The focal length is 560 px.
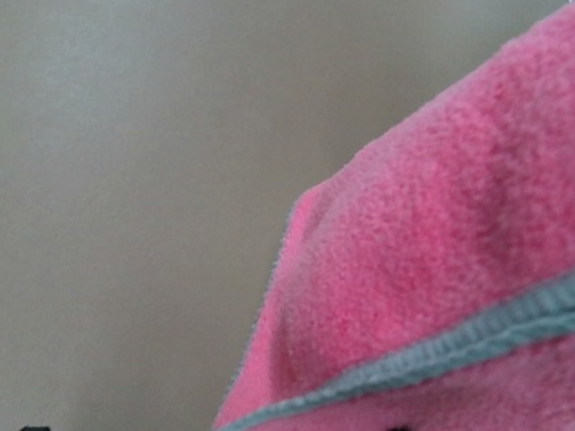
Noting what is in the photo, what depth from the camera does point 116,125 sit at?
0.410 meters

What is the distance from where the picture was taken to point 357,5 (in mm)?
609

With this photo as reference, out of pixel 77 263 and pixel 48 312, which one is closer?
pixel 48 312

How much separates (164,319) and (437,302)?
0.788 ft

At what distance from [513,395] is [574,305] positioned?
0.032 meters

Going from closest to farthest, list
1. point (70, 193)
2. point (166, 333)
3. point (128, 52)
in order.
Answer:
point (166, 333) → point (70, 193) → point (128, 52)

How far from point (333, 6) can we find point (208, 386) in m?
0.422

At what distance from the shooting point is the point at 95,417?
0.986 ft

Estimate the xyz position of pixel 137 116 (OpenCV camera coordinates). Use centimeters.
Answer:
(-11.4, -7.5, 42.2)

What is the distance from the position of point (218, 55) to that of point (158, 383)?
29.0cm

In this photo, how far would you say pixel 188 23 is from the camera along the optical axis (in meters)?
0.497

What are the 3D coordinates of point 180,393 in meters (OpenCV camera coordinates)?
(-0.063, 0.105, 0.325)

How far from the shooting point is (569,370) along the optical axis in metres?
0.127

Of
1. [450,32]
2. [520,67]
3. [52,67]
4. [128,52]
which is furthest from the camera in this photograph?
[450,32]

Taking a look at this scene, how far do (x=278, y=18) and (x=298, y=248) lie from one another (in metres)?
0.396

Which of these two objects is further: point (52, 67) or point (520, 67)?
point (52, 67)

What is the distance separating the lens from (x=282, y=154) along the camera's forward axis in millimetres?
456

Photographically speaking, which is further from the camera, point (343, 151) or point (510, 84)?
point (343, 151)

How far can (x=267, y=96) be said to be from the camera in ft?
1.593

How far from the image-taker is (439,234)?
0.463ft

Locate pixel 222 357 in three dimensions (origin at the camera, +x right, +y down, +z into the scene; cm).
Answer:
(-4.1, 8.9, 34.7)

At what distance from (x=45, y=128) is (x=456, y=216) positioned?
0.332 metres

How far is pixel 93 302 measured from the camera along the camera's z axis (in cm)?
33.4
